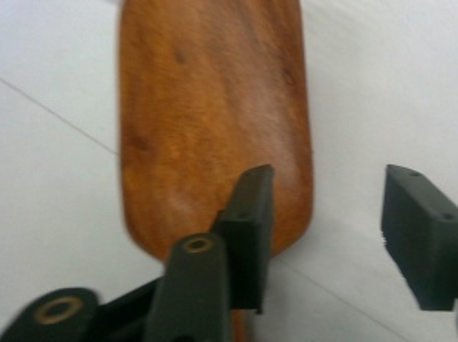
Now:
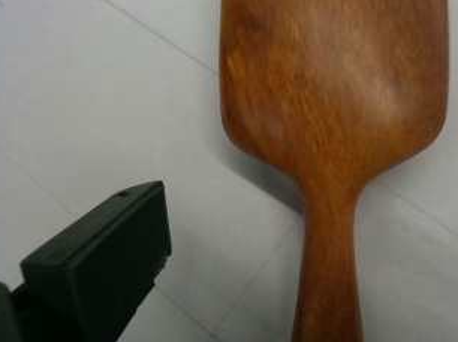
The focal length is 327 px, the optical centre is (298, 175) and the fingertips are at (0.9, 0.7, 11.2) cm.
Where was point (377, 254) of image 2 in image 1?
[277, 327]
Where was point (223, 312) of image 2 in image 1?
out of view
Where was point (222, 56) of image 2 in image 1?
[120, 169]
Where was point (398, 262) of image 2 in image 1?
[296, 332]
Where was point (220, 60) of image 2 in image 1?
[119, 172]
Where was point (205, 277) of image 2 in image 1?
out of view
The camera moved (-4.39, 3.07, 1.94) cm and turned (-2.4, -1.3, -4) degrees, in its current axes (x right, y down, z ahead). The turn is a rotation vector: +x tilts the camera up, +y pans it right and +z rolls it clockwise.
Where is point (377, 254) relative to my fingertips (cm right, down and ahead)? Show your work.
Same point in image 1: (277, 327)
Lens distortion: small
Without the rotation = (277, 327) rotated by (2.4, 1.3, 4) degrees = (275, 309)
Parallax in x = 275 - 377 = -102 px
Pixels from centre = 275 - 298 = -23 px
Depth = (focal length × move right - pixels from centre × move ahead) / parallax = (327 × (-4.39) - (-23) × 1.94) / (-102) = (-1435.53 - (-44.62)) / (-102) = -1390.91 / (-102) = 13.6 cm
Right of the camera = (x - centre x) × depth / focal length = (377 - 298) × 13.6 / 327 = 3.3 cm
Down from the camera = (y - centre y) × depth / focal length = (254 - 175) × 13.6 / 327 = 3.3 cm
Offset = (right, down, depth) - fingertips = (3.3, 3.3, 13.6) - (0.9, 0.7, 11.2) = (2.4, 2.6, 2.4) cm
Would the fingertips close on that exact spot? no
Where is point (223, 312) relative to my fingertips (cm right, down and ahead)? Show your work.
Same point in image 1: out of view, so can't triangulate
Depth by eye ≈ 13.5 cm
Right of the camera = (x - centre x) × depth / focal length = (223 - 298) × 13.5 / 327 = -3.1 cm
Down from the camera = (y - centre y) × depth / focal length = (312 - 175) × 13.5 / 327 = 5.7 cm
Offset = (right, down, depth) - fingertips = (-3.1, 5.7, 13.5) - (0.9, 0.7, 11.2) = (-4.0, 5.0, 2.3) cm
Would the fingertips close on that exact spot? no
